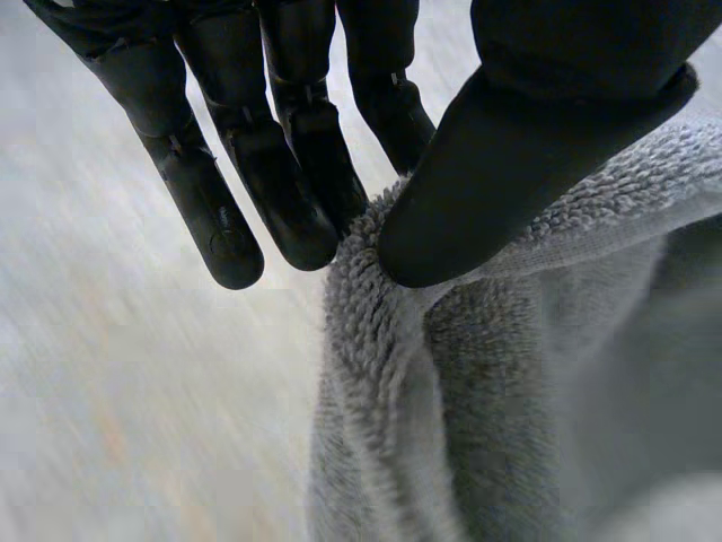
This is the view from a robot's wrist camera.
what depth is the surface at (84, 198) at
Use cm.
It's about 66.8cm away.
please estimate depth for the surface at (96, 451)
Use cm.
It's about 50.8cm away.
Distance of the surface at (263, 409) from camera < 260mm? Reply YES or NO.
NO
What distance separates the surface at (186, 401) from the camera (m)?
0.545m, roughly.
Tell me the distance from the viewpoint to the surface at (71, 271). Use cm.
Around 61.5cm.
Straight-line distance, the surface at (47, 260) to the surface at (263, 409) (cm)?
The distance is about 37.8cm.
